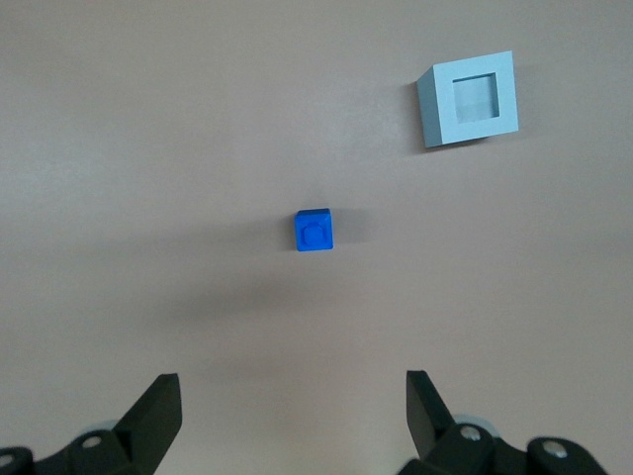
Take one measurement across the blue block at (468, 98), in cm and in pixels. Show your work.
Real size ≈ 8.9 cm
Opposite edges: (461, 60), (475, 137)
Apparent size = √((475 - 461)² + (137 - 60)²) = 78 px
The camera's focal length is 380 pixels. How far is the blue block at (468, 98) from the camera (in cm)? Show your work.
Depth = focal length · real size / apparent size = 380 · 8.9 / 78 = 43.4 cm
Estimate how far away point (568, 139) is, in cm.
52.1
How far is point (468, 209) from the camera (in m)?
0.540
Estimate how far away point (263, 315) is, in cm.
57.0
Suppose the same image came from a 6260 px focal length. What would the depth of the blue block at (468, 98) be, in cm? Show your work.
Depth = focal length · real size / apparent size = 6260 · 8.9 / 78 = 714.3 cm
